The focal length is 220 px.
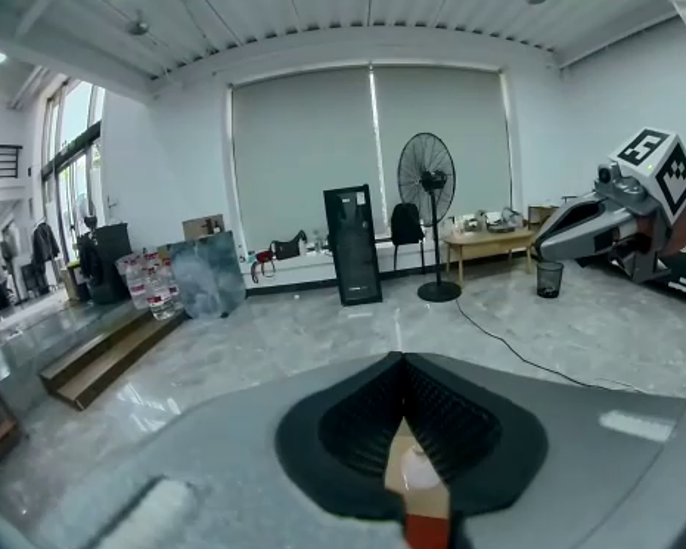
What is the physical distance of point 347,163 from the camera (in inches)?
92.43

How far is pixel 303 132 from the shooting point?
227.7 centimetres

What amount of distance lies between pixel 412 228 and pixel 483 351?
5.263ft

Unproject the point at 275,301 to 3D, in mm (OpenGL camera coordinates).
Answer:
(-743, -302, -2487)

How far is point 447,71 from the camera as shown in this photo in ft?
6.005

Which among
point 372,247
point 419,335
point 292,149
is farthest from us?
point 292,149

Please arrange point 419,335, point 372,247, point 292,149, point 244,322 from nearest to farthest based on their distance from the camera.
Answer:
point 419,335, point 372,247, point 244,322, point 292,149

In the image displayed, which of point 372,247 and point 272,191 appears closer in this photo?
point 372,247

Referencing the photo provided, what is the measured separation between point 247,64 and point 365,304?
2.971 metres

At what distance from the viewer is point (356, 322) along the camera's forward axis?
1794 millimetres

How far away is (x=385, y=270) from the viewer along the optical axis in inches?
99.51

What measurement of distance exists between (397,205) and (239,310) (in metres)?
2.075

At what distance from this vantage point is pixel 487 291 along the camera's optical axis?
5.804ft

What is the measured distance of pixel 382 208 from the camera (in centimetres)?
247.7

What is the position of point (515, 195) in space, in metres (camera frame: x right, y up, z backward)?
(2.183, 0.991, -2.178)

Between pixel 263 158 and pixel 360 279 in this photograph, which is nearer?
pixel 360 279

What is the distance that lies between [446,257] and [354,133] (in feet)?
5.859

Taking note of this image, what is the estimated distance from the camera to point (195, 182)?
236.4cm

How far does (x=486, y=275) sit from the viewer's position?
82.01 inches

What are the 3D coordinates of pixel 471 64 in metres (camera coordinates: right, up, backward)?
(1.439, 2.587, -1.701)

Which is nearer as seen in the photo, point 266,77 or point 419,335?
point 419,335

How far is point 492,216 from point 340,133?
7.026 feet

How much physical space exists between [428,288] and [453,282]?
0.293 metres
